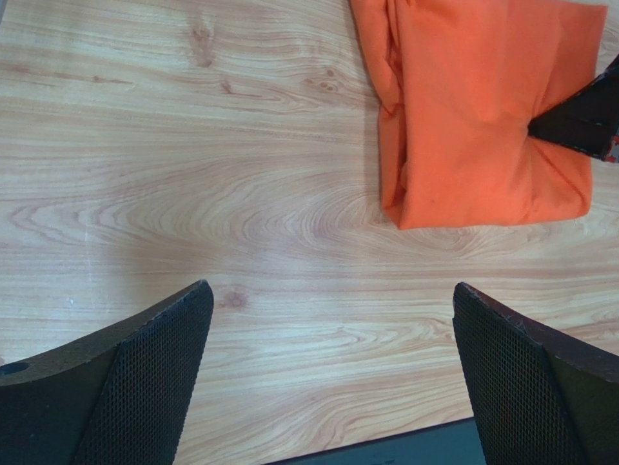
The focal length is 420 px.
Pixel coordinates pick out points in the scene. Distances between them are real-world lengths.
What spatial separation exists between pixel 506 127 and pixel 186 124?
0.258 m

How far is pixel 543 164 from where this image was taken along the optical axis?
1.208 ft

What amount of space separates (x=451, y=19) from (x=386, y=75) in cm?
7.1

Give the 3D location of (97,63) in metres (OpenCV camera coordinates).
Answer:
(-0.125, -0.100, 0.254)

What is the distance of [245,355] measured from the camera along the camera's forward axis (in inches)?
11.29

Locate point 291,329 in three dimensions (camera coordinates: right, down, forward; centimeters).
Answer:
(-1.2, 6.9, 29.9)

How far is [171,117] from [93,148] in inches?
1.91

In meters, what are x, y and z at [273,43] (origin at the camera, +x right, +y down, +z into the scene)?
(-0.025, -0.131, 0.294)

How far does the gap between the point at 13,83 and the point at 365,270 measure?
0.248m

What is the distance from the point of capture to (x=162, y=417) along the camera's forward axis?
106 millimetres

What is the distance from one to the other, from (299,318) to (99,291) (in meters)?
0.129

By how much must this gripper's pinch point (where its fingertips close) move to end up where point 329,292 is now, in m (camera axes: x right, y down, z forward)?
(0.007, 0.024, 0.161)

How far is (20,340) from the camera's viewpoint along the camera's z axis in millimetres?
240

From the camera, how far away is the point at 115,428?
0.084 m

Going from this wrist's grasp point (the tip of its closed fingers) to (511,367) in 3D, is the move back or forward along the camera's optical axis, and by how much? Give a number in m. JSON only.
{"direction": "back", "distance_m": 0.054}

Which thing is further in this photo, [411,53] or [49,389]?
[411,53]

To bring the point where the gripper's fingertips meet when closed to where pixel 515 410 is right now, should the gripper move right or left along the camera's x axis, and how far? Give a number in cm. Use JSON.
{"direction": "right", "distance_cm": 3.9}

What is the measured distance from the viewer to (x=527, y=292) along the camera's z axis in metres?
0.386

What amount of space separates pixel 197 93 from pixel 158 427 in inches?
8.76

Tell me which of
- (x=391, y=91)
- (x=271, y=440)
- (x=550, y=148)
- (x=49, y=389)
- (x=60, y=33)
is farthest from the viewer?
(x=550, y=148)

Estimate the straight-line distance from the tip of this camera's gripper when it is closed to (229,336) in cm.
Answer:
15.5

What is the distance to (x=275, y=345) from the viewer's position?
0.294m

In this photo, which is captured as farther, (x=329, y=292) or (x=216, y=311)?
(x=329, y=292)

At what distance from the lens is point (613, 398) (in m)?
0.060

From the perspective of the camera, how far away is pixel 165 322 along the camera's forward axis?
0.108 meters

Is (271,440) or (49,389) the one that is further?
(271,440)

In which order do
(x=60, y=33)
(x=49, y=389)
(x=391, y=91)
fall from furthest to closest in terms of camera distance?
(x=391, y=91)
(x=60, y=33)
(x=49, y=389)
